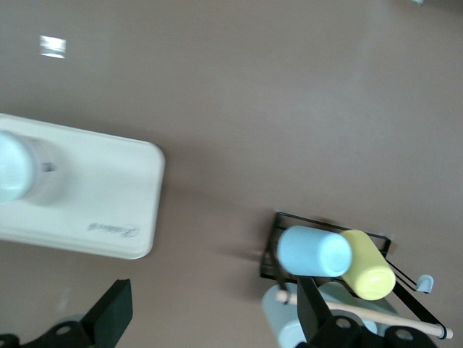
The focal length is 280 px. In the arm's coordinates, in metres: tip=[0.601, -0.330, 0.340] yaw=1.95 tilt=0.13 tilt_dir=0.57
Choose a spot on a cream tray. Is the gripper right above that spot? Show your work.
Cream tray: at (109, 203)
Where the gripper would land: (222, 169)
Offset right in the image ≈ -0.207 m
Offset up in the image ≈ -0.055 m
Image right, in the arm's axes = (cos(yaw), sin(yaw)) = (cos(1.95), sin(1.95)) = (-0.370, 0.929)
Image up, in the arm's axes = (-sin(yaw), cos(yaw)) = (-0.929, -0.370)
Move = offset right * image right + offset up * image up = -0.207 * (-0.370, 0.929) + (-0.055) * (-0.929, -0.370) = (0.128, -0.172) m
Goal = tip + move = (0.601, -0.330) + (0.128, -0.172) = (0.729, -0.502) m
Distance to move = sqrt(0.128^2 + (-0.172)^2) = 0.214 m
Lined up (within 0.02 m)? 0.214 >= 0.02, so no
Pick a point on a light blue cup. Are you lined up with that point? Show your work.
Light blue cup: at (315, 250)
Where the gripper would land: (222, 169)
Offset right in the image ≈ 0.121 m
Offset up in the image ≈ -0.080 m
Image right, in the arm's axes = (cos(yaw), sin(yaw)) = (cos(1.95), sin(1.95)) = (-0.370, 0.929)
Image up, in the arm's axes = (-sin(yaw), cos(yaw)) = (-0.929, -0.370)
Move = offset right * image right + offset up * image up = 0.121 * (-0.370, 0.929) + (-0.080) * (-0.929, -0.370) = (0.030, 0.142) m
Goal = tip + move = (0.601, -0.330) + (0.030, 0.142) = (0.631, -0.188) m
Distance to move = sqrt(0.030^2 + 0.142^2) = 0.145 m
Lined up (within 0.02 m)? 0.145 >= 0.02, so no
